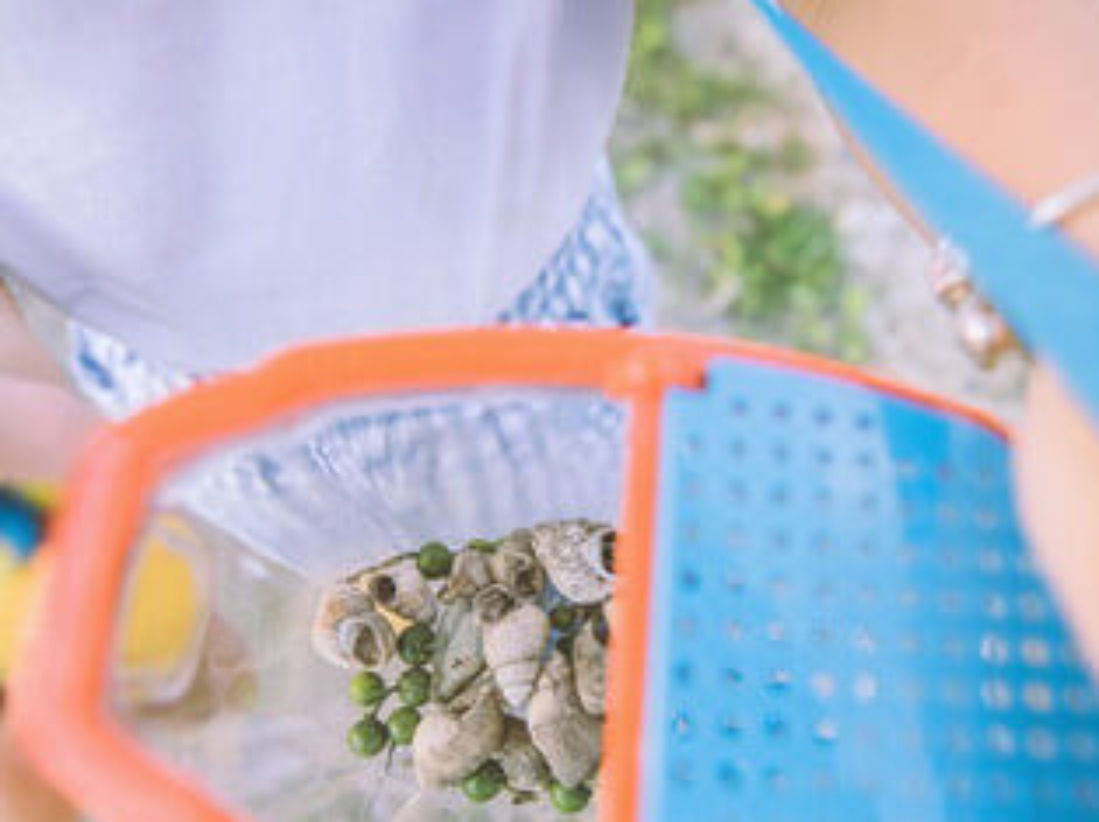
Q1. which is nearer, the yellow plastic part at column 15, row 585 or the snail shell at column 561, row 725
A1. The yellow plastic part.

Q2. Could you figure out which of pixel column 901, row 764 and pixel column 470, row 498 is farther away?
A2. Pixel column 470, row 498.

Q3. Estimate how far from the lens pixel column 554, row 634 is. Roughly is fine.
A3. 279 millimetres.

